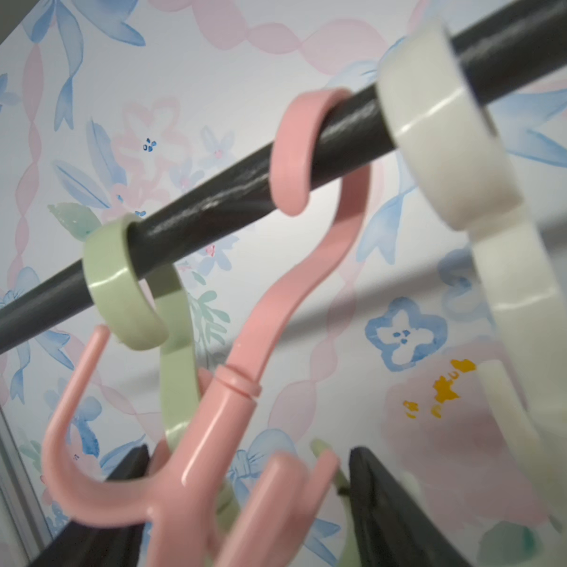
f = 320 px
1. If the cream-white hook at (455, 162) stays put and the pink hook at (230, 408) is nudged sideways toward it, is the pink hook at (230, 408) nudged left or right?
right
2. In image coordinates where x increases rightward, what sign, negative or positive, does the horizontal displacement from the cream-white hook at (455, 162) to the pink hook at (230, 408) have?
negative
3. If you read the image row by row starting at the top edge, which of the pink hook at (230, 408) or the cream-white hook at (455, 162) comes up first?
the cream-white hook
